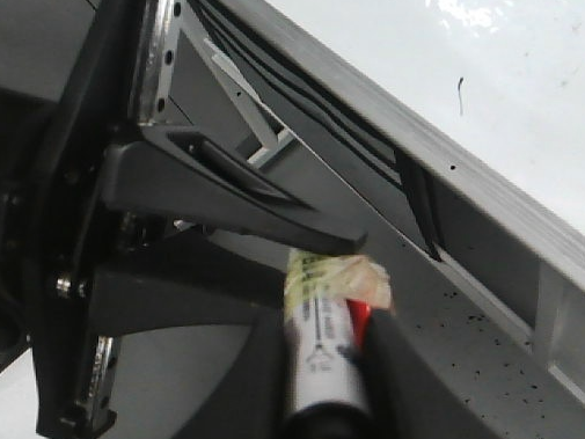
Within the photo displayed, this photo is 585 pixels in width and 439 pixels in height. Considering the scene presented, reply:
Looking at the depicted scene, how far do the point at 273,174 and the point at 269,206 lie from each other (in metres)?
1.235

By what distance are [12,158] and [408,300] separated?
42.91 inches

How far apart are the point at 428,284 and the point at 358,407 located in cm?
112.0

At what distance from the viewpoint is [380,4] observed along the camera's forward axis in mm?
295

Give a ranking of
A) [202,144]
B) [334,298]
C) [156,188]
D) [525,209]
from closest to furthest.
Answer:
1. [334,298]
2. [156,188]
3. [202,144]
4. [525,209]

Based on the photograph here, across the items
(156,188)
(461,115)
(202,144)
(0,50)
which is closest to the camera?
(156,188)

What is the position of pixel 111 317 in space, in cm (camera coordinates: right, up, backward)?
(-5.0, -2.7, -16.3)

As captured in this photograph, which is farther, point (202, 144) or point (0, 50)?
point (0, 50)

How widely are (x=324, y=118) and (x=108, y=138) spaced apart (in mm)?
436

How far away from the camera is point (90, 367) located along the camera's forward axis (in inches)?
7.33

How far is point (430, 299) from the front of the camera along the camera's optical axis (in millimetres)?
1161

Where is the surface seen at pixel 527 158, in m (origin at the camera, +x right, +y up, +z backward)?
(0.104, 0.027, -0.245)

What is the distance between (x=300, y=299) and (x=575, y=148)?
0.164 meters

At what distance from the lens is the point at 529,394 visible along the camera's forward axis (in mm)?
1030

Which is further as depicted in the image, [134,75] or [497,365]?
[497,365]

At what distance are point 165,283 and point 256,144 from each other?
121.4 cm

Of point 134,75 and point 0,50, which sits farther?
point 0,50

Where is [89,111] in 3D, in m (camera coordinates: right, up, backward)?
(-0.055, 0.029, -0.159)

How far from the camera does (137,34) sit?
0.169m

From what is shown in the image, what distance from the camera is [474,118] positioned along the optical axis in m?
0.263

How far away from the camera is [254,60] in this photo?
660mm

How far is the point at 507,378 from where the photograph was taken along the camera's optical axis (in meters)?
1.055

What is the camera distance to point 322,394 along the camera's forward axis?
90mm
